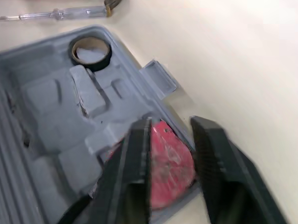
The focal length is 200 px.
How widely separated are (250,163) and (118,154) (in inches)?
1.77

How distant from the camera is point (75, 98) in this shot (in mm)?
182

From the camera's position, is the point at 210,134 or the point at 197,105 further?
the point at 197,105

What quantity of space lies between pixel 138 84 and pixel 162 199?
108 millimetres

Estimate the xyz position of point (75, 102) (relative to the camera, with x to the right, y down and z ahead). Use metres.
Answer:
(-0.069, -0.009, 0.180)

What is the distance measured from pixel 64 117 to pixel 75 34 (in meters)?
0.09

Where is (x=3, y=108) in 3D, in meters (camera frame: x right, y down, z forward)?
(-0.118, -0.003, 0.157)

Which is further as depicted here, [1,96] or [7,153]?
[1,96]

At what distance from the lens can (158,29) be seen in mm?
261

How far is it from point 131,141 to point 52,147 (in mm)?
112

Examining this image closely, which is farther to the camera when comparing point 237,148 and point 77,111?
point 77,111

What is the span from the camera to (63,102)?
17.9cm

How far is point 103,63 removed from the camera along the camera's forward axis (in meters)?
0.20

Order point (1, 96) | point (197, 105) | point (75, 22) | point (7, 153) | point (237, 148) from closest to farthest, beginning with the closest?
point (237, 148) → point (7, 153) → point (1, 96) → point (197, 105) → point (75, 22)

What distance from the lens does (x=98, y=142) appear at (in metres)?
0.16

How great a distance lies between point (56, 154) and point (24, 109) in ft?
0.17

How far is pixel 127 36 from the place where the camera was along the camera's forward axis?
245 millimetres

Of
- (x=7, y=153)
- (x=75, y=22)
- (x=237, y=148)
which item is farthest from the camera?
(x=75, y=22)

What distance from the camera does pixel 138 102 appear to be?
18.3 centimetres

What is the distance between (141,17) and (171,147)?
20.1 centimetres

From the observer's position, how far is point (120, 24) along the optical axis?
257mm

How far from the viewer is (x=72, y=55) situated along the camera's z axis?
197mm

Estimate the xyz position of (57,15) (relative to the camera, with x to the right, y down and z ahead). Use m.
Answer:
(-0.118, -0.124, 0.248)
